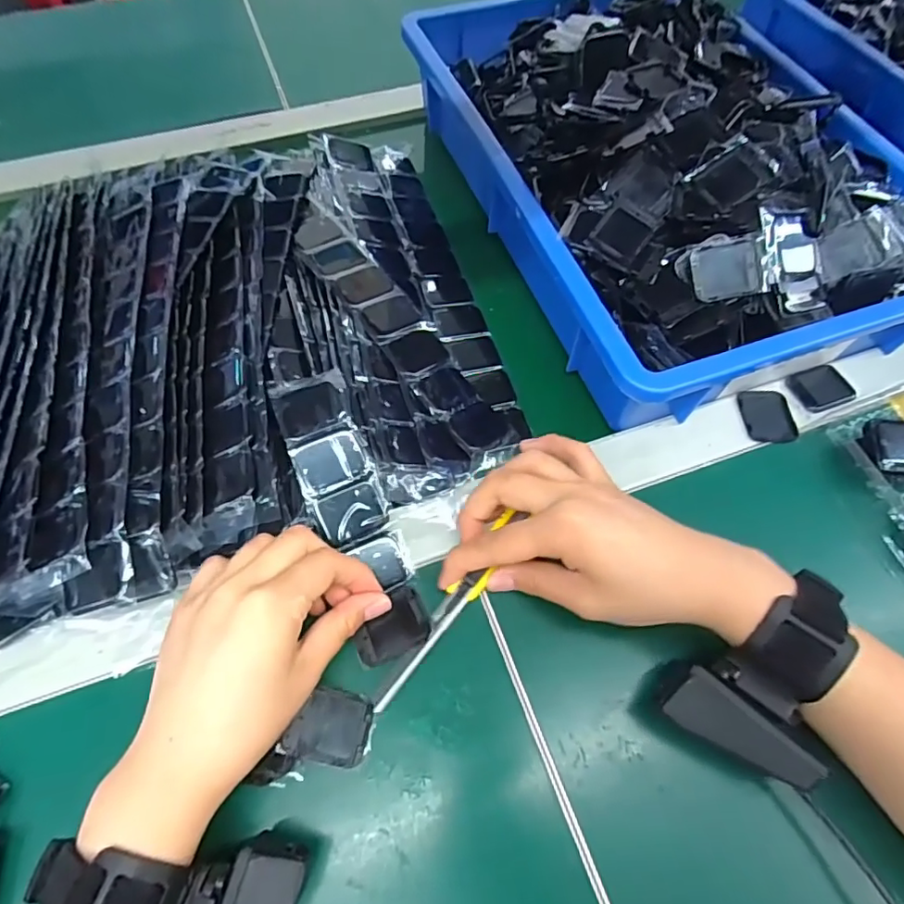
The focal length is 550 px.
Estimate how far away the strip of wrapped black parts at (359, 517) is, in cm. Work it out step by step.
Opposite edges: (291, 367), (397, 658)
True size ≈ 17.9 cm
Size in pixels = √((397 − 291)² + (658 − 367)²) = 310 px
Distance from the camera = focal length × true size ÷ size in pixels = 550 × 17.9 ÷ 310 = 31.8 cm
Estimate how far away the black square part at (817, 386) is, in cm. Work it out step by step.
Opposite edges: (786, 380), (856, 393)
True size ≈ 4.9 cm
Size in pixels = √((856 − 786)² + (393 − 380)²) = 71 px
Distance from the camera = focal length × true size ÷ size in pixels = 550 × 4.9 ÷ 71 = 38.0 cm
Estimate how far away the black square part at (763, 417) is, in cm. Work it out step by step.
Opposite edges: (737, 394), (797, 437)
True size ≈ 5.0 cm
Size in pixels = √((797 − 737)² + (437 − 394)²) = 74 px
Distance from the camera = focal length × true size ÷ size in pixels = 550 × 5.0 ÷ 74 = 37.2 cm
